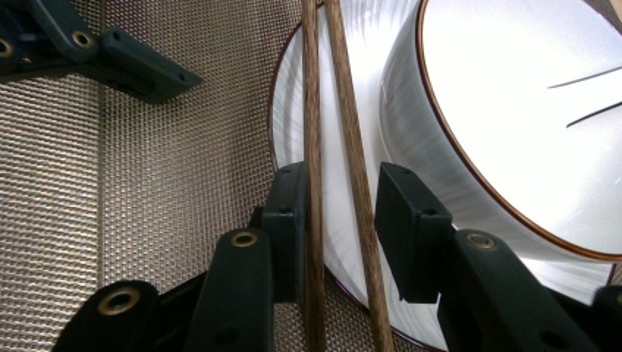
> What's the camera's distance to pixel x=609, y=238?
Maybe 10.5 cm.
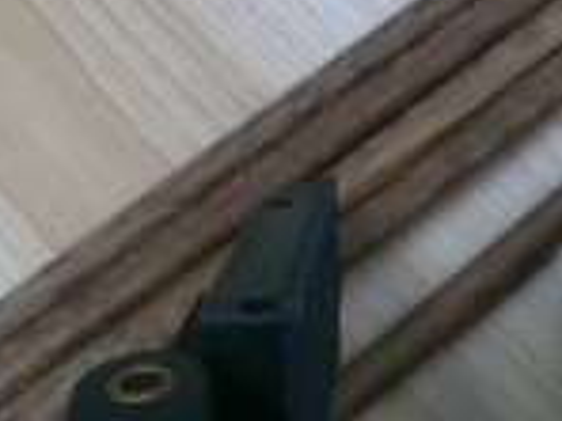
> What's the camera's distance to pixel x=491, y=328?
Maybe 11.0 cm.
